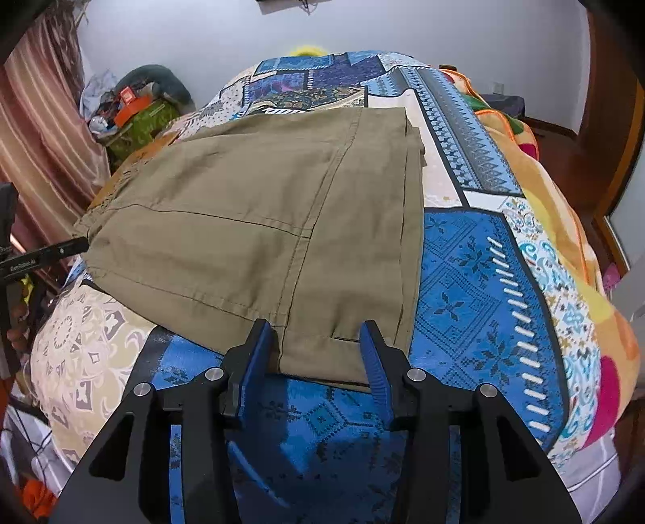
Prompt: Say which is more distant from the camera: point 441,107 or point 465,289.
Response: point 441,107

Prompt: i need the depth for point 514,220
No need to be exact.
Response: about 7 inches

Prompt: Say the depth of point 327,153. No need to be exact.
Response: about 8 inches

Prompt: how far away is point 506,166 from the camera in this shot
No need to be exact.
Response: about 8 inches

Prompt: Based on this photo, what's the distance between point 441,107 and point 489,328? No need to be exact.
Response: about 14 inches

